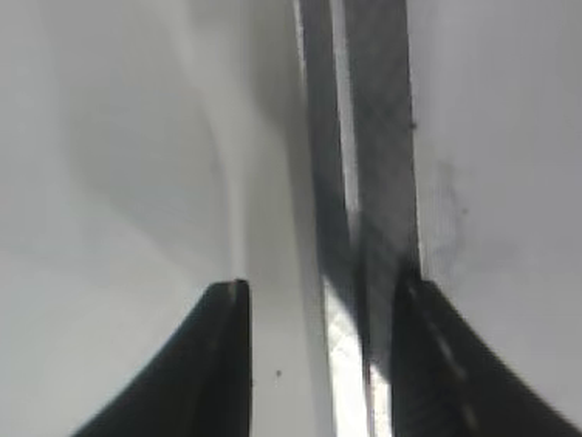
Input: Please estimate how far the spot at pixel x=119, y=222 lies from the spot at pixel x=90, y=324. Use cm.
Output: 2.3 centimeters
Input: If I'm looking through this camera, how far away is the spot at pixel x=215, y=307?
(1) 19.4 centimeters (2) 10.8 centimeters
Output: (2) 10.8 centimeters
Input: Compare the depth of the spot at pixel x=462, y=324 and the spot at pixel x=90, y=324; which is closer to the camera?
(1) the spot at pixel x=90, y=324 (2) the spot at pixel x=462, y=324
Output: (2) the spot at pixel x=462, y=324
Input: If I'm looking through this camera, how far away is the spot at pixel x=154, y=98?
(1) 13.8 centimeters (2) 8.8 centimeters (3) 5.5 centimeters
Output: (1) 13.8 centimeters
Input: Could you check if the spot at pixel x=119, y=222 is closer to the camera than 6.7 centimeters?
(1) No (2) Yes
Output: (1) No
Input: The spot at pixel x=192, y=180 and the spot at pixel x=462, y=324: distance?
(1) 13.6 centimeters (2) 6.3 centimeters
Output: (2) 6.3 centimeters
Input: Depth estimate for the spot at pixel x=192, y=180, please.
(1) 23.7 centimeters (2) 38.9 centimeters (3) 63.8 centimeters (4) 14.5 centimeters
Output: (4) 14.5 centimeters
